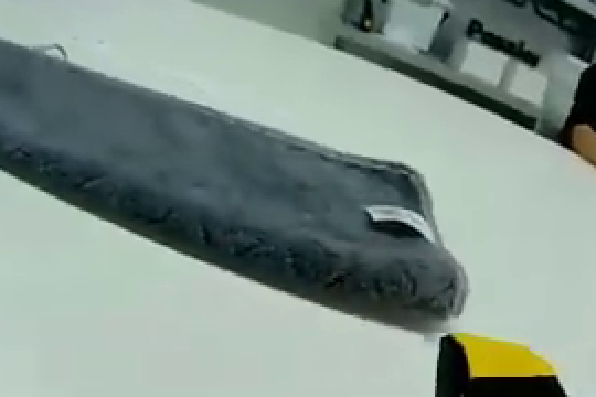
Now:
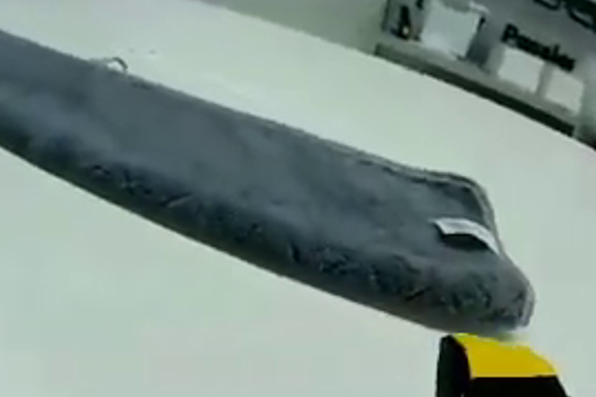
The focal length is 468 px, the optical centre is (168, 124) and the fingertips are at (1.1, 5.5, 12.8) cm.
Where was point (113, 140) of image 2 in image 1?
[37, 124]
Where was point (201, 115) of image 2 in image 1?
[130, 100]
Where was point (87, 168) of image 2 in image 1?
[9, 151]
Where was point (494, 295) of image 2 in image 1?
[421, 282]
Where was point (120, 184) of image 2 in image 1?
[38, 167]
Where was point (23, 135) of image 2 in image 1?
out of view
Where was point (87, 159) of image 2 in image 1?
[9, 143]
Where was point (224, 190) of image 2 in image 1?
[139, 173]
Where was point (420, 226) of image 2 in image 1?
[350, 212]
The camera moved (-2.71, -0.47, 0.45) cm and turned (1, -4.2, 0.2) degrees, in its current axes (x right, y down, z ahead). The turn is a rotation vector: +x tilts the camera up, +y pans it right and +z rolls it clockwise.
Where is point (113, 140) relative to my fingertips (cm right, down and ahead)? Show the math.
In image 1: (37, 124)
Lens distortion: too large to triangulate
Depth by eye ~ 29.9 cm
Right of the camera = (x - centre x) * depth / focal length = (113 - 168) * 29.9 / 468 = -3.5 cm
Down from the camera = (y - centre y) * depth / focal length = (140 - 124) * 29.9 / 468 = 1.0 cm
Offset = (right, down, depth) - fingertips = (-3.5, 1.0, 29.9) - (1.1, 5.5, 12.8) = (-4.6, -4.5, 17.1) cm
Between the fingers? no
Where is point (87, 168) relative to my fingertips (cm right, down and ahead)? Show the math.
In image 1: (9, 151)
Lens distortion: too large to triangulate
Depth by eye ~ 27.0 cm
Right of the camera = (x - centre x) * depth / focal length = (87 - 168) * 27.0 / 468 = -4.7 cm
Down from the camera = (y - centre y) * depth / focal length = (168 - 124) * 27.0 / 468 = 2.5 cm
Offset = (right, down, depth) - fingertips = (-4.7, 2.5, 27.0) - (1.1, 5.5, 12.8) = (-5.8, -3.0, 14.2) cm
Between the fingers? no
